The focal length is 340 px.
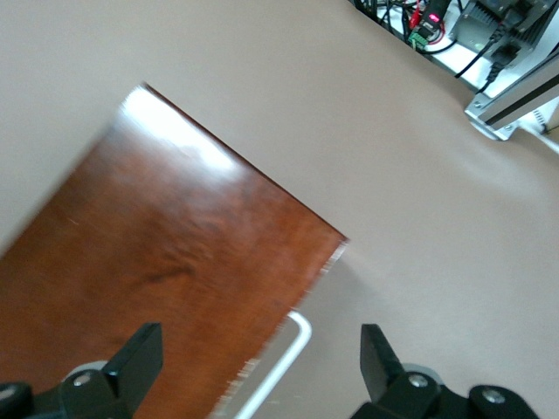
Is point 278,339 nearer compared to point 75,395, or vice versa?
point 75,395

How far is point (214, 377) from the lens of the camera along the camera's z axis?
12.02 inches

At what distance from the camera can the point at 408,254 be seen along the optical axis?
0.524m

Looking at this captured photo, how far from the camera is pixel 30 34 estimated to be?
0.577m

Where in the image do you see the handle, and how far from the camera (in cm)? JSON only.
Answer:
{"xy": [286, 360], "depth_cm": 50.9}

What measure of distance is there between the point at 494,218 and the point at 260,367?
430 millimetres

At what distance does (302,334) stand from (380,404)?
0.441 metres

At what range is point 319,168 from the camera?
1.775 feet

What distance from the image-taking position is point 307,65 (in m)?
0.561

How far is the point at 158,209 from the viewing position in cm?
32.3

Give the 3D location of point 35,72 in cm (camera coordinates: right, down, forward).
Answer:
(-41.9, -24.0, 56.9)

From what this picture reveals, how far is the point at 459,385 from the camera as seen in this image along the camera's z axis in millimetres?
501

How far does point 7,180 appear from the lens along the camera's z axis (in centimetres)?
55.0

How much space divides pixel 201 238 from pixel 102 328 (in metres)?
0.123

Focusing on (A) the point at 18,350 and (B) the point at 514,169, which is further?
(B) the point at 514,169

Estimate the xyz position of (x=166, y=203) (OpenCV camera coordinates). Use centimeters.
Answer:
(-11.1, -0.9, 32.4)

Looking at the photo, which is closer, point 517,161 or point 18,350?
point 18,350

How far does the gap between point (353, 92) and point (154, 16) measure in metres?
0.366
